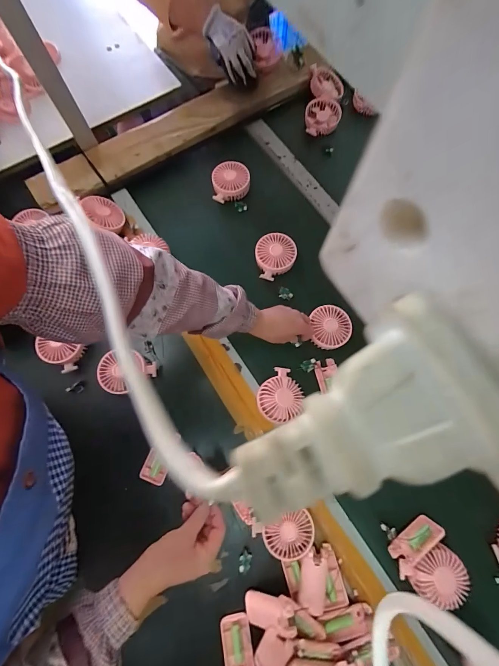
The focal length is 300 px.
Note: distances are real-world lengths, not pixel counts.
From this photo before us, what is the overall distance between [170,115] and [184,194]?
0.190m

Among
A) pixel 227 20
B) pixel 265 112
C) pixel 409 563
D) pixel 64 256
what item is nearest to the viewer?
pixel 64 256

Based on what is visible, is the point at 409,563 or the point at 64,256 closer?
the point at 64,256

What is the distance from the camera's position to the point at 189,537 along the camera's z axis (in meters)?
0.383

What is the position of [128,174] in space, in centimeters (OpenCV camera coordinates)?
(-29.5, -38.6, 72.2)

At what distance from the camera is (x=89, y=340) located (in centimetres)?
31.4

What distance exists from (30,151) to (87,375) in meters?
0.576

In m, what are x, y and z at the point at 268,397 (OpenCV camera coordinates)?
(0.035, 0.120, 0.554)

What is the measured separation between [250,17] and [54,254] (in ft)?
3.137

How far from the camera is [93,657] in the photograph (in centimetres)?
29.2

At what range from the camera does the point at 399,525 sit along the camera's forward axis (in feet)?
1.765

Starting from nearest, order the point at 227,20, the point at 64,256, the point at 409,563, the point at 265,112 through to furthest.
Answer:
1. the point at 64,256
2. the point at 409,563
3. the point at 227,20
4. the point at 265,112

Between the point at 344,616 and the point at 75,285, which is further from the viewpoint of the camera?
the point at 344,616

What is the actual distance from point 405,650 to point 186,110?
118.3cm

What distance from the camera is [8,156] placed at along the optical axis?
74.1cm

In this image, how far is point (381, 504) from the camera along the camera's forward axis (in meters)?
0.547

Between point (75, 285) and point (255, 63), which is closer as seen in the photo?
point (75, 285)

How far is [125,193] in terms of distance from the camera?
0.733 metres

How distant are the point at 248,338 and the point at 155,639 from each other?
0.627 meters

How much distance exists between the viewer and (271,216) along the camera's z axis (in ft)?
2.411

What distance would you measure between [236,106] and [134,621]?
3.367ft

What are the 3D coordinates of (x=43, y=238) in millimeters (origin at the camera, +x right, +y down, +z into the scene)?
(-174, -79, 251)

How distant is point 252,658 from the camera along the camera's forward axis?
48.3cm
